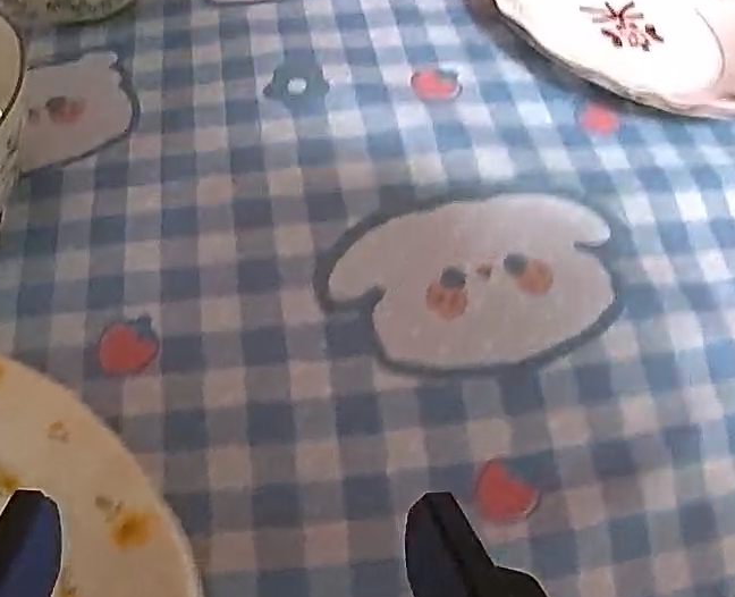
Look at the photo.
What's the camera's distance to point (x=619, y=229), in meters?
around 0.277 m

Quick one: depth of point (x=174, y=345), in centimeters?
around 24.2 cm

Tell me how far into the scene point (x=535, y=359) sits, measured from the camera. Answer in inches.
around 9.7 in

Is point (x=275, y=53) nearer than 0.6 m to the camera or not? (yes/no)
yes

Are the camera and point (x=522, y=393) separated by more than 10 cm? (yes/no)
yes

